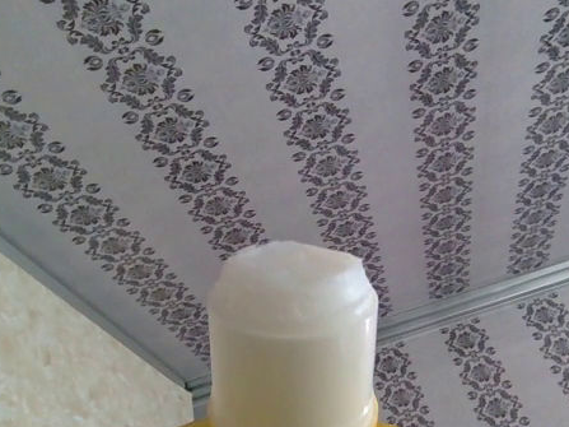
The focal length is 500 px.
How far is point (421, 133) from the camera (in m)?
0.559
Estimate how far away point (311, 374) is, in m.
0.061
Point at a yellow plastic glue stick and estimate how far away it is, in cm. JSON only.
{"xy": [292, 306], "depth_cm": 6.0}
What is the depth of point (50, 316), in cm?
54.0
